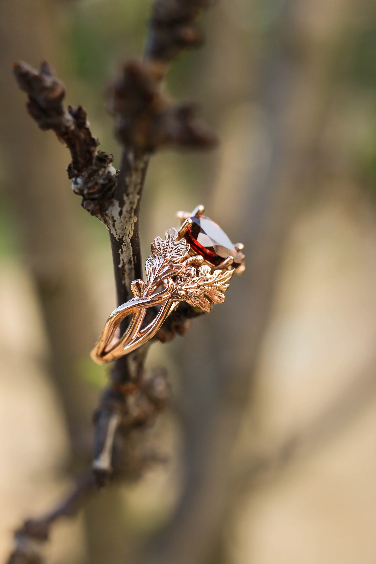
What depth does the camera see the faceted gemstone at (211, 241) at in cm? Use a full sentence. -> The distance between the camera and the faceted gemstone at (211, 241) comes out to 7.6 cm.
How far from the camera would you say the gold ring at (173, 282) is in cm? Use a full sentence. -> Along the camera's viewing axis, the gold ring at (173, 282) is 7.4 cm out.
Find the distance between the veined leaf engraving at (165, 259) and the camera. Report lengths in cm. Use a full sentence. -> Looking through the camera, the veined leaf engraving at (165, 259) is about 7.4 cm away.
Judging from the image, how far is the faceted gemstone at (211, 241) from the gold ring at (173, 282) in cm? Use a full sentence. -> The actual distance between the faceted gemstone at (211, 241) and the gold ring at (173, 282) is close to 0.7 cm.
What depth would a depth sensor at the camera report for the surface at (78, 176) in cm? Use a full sentence. -> The camera depth at the surface at (78, 176) is 6.5 cm.
Now find how far the surface at (162, 45) is from the veined leaf engraving at (165, 259). Report lengths in cm. Use a full sentence. -> The direct distance between the veined leaf engraving at (165, 259) and the surface at (162, 45) works out to 2.7 cm.
I want to know how far the surface at (162, 45) is from the camera. Report lengths in cm. Use a full sentence. -> The surface at (162, 45) sits 5.5 cm from the camera.
Find the real distance, not the image one, between the surface at (178, 258) and the surface at (78, 176). Report lengths in cm. Use a full sentence. -> A straight line from the surface at (178, 258) to the surface at (78, 176) would be 1.6 cm long.
